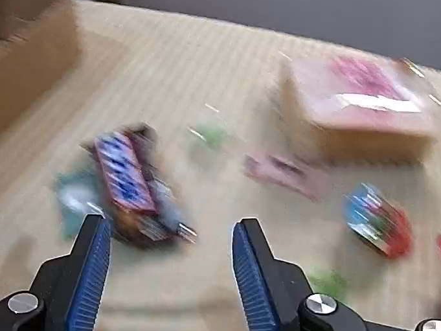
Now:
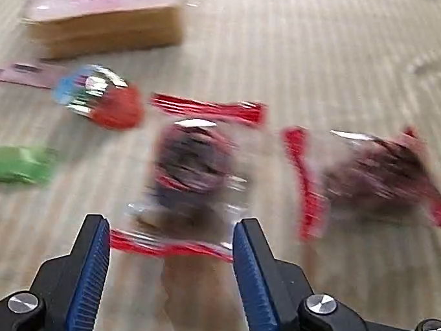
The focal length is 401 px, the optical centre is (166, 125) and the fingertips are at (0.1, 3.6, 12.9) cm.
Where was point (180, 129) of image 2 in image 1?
out of view
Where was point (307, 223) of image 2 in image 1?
out of view
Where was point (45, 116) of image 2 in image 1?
[319, 233]
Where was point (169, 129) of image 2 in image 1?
out of view
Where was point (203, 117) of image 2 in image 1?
out of view
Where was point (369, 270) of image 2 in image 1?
out of view
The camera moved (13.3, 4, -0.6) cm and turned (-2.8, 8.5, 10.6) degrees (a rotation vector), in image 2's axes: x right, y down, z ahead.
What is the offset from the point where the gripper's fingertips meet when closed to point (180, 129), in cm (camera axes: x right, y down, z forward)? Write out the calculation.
In image 1: out of view, so can't triangulate
Estimated depth ≈ 16.9 cm
Right of the camera = (x - centre x) * depth / focal length = (180 - 166) * 16.9 / 401 = 0.6 cm
Down from the camera = (y - centre y) * depth / focal length = (129 - 125) * 16.9 / 401 = 0.2 cm
Offset = (right, down, depth) - fingertips = (0.6, 0.2, 16.9) - (0.1, 3.6, 12.9) = (0.5, -3.4, 4.0) cm
Between the fingers? no
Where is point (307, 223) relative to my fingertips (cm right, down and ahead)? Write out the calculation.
In image 1: out of view, so can't triangulate
Estimated depth ≈ 14.8 cm
Right of the camera ≈ 5.6 cm
Down from the camera ≈ 3.9 cm
Offset = (right, down, depth) - fingertips = (5.6, 3.9, 14.8) - (0.1, 3.6, 12.9) = (5.5, 0.3, 1.9) cm
Between the fingers? no
